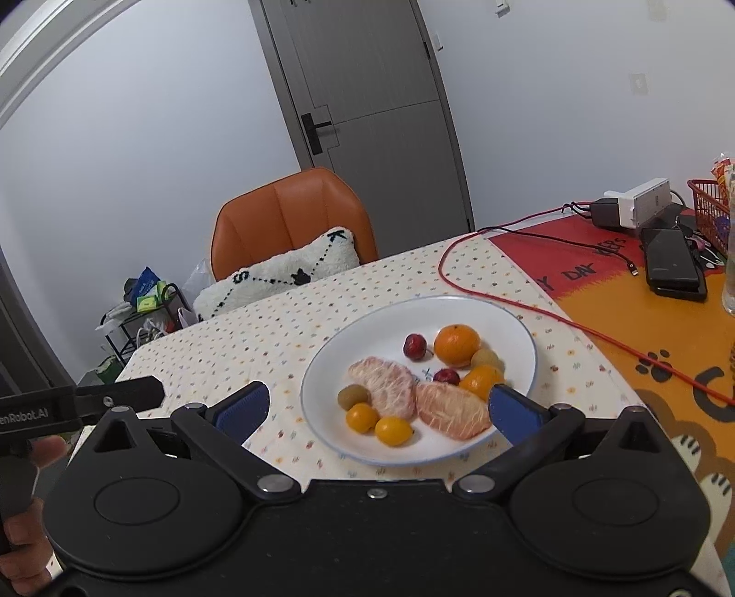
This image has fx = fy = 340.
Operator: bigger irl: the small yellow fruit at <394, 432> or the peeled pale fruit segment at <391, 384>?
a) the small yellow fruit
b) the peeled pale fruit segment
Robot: b
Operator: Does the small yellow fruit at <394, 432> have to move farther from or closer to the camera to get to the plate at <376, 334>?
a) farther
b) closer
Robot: a
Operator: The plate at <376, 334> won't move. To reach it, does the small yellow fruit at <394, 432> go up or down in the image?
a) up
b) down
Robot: a
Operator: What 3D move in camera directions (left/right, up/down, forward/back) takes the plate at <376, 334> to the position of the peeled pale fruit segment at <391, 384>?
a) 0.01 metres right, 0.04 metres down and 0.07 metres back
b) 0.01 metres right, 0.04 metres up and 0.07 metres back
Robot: a
